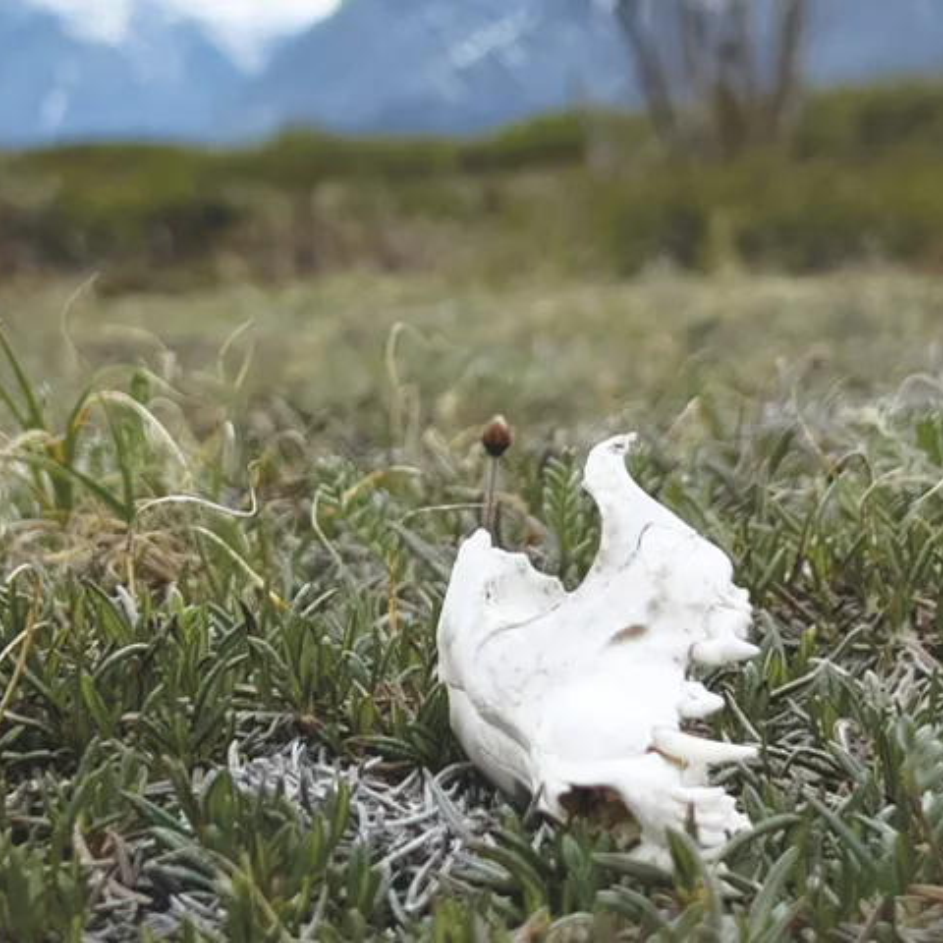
> the animal skull at x=602, y=666 how wide
Measure in centimetres. Just the number.
6.7
> Compute the depth of the animal skull at x=602, y=666 in camera coordinates. Measure in centimetres. Just the number.
48.0
